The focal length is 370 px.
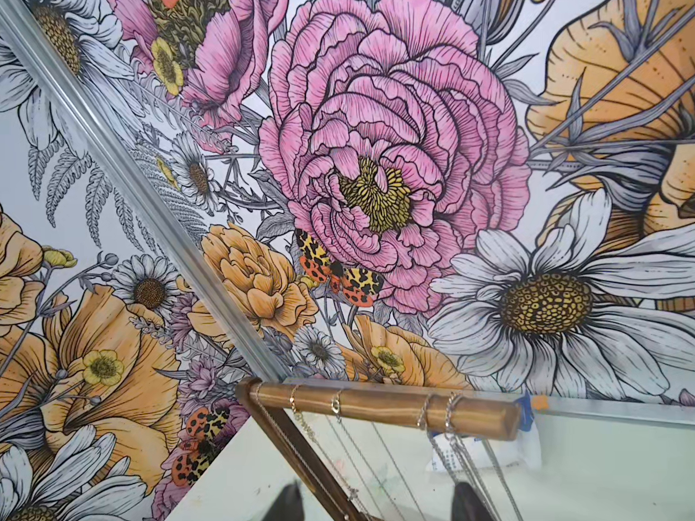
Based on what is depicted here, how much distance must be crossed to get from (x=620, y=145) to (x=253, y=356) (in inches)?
29.54

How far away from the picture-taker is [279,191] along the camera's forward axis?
1.814ft

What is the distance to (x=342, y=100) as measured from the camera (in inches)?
16.47

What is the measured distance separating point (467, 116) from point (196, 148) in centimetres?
43.4

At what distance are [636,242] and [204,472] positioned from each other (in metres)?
0.815

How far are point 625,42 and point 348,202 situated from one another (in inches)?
12.24

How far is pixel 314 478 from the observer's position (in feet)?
1.156

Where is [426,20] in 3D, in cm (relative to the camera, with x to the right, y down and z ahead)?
(7.0, -19.4, 33.1)

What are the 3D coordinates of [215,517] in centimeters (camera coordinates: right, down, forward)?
(-20.7, 38.0, 57.7)

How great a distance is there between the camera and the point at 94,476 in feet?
2.073

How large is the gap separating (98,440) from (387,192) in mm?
625

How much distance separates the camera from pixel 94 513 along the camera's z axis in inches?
24.52

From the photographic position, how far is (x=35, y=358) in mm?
611

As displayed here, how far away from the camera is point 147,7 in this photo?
51.1cm

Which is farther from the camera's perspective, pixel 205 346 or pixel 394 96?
pixel 205 346

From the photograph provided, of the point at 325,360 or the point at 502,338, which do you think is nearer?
the point at 502,338

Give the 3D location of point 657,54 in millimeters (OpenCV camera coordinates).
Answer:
(219, -135, 254)

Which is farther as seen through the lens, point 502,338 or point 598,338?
point 502,338

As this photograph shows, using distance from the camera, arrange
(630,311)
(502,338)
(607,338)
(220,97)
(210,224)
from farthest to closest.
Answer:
(210,224), (220,97), (502,338), (607,338), (630,311)

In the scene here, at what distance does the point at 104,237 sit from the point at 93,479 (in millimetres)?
387

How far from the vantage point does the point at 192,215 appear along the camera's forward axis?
0.725 metres

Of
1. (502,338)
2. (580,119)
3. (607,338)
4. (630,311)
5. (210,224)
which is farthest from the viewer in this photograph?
(210,224)

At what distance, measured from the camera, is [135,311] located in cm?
71.6
